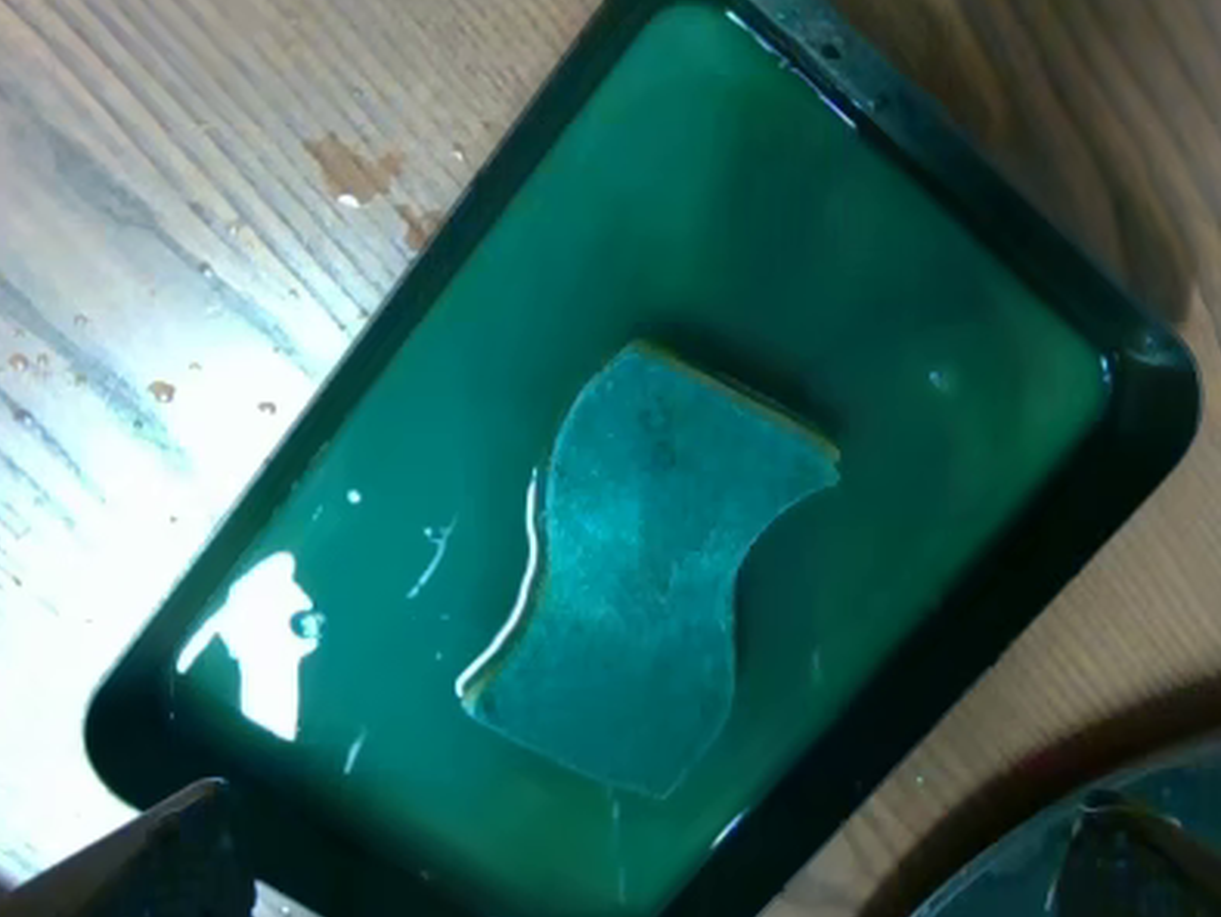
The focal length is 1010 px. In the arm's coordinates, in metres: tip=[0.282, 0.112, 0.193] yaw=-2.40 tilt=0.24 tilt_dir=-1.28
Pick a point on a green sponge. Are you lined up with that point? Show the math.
Green sponge: at (683, 466)
Going straight down, the gripper lands at: (584, 452)
Offset right in the image ≈ 0.026 m
Offset up in the image ≈ -0.003 m
Image right, in the arm's axes = (cos(yaw), sin(yaw)) = (cos(-2.40), sin(-2.40)) = (-0.737, -0.675)
Image up, in the arm's axes = (-sin(yaw), cos(yaw)) = (0.675, -0.737)
Move = offset right · image right + offset up · image up = 0.026 · (-0.737, -0.675) + (-0.003) · (0.675, -0.737) = (-0.021, -0.015) m
Goal = tip + move = (0.282, 0.112) + (-0.021, -0.015) = (0.261, 0.097) m
Length of the move = √((-0.021)² + (-0.015)²) = 0.026 m
Lined up (within 0.02 m)? 0.026 ≥ 0.02, so no
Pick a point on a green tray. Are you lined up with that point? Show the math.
Green tray: at (729, 206)
Going straight down, the gripper lands at: (584, 452)
Offset right in the image ≈ 0.041 m
Offset up in the image ≈ 0.064 m
Image right, in the arm's axes = (cos(yaw), sin(yaw)) = (cos(-2.40), sin(-2.40)) = (-0.737, -0.675)
Image up, in the arm's axes = (-sin(yaw), cos(yaw)) = (0.675, -0.737)
Move = offset right · image right + offset up · image up = 0.041 · (-0.737, -0.675) + 0.064 · (0.675, -0.737) = (0.013, -0.075) m
Goal = tip + move = (0.282, 0.112) + (0.013, -0.075) = (0.295, 0.037) m
Length of the move = √(0.013² + (-0.075)²) = 0.076 m
Lined up (within 0.02 m)? 0.076 ≥ 0.02, so no
